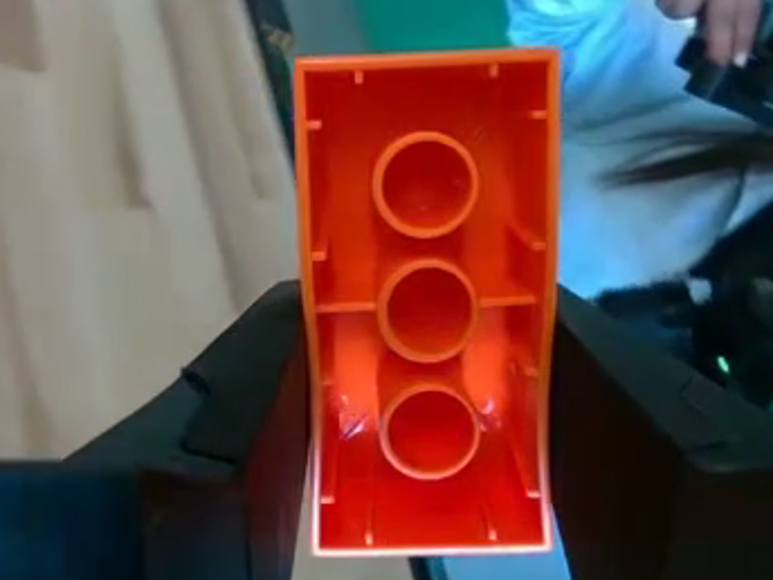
Q1. Exceeds 1 cm in width: the orange-red block near 425,133?
A1. Yep.

Q2. How long do you think the orange-red block near 425,133 is?
A2. Around 6.3 cm.

Q3. If I'm looking through this camera, how far away is the orange-red block near 425,133?
A3. Around 8.8 cm.

